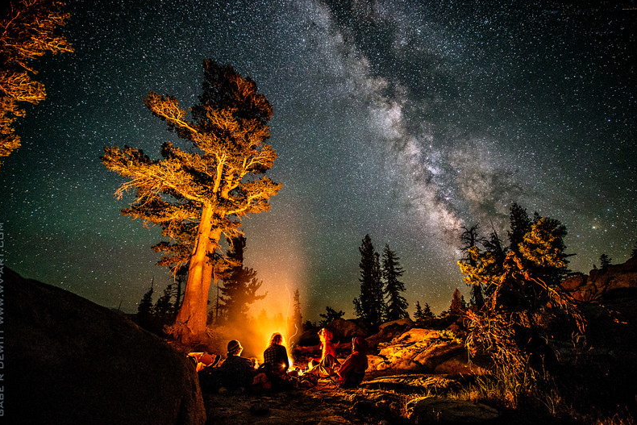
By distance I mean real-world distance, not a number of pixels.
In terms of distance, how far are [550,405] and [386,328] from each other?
14767mm

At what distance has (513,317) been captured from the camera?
210 inches

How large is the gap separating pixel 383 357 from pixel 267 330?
33.9 m

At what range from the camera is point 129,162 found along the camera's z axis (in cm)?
1098

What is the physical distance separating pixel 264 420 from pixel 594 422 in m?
4.61

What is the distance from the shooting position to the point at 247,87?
14925 millimetres

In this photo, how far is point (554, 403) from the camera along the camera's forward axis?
3.78 metres

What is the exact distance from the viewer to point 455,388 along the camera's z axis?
5.49 metres

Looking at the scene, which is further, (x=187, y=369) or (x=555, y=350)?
(x=555, y=350)

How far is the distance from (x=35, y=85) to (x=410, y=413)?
51.9 feet

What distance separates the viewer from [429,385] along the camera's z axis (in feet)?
19.6

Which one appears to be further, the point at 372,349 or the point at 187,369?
the point at 372,349

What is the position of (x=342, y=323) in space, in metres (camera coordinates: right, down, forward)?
(1.86, 8.94, 19.51)

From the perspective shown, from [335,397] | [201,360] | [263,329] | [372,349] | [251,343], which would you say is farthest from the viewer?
[263,329]

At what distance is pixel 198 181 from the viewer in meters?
13.3

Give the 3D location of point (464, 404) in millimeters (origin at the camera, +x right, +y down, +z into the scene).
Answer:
(2343, 3077, 3891)

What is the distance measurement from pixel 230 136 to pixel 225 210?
4.18 m

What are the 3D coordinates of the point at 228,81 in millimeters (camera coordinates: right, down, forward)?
(-5529, -8009, 14651)

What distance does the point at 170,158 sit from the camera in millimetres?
11895

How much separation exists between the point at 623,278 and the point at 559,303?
28.4 meters

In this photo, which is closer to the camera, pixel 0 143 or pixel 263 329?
pixel 0 143

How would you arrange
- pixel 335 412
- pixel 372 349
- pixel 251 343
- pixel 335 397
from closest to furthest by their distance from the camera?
pixel 335 412, pixel 335 397, pixel 372 349, pixel 251 343

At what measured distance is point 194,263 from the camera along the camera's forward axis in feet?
39.4
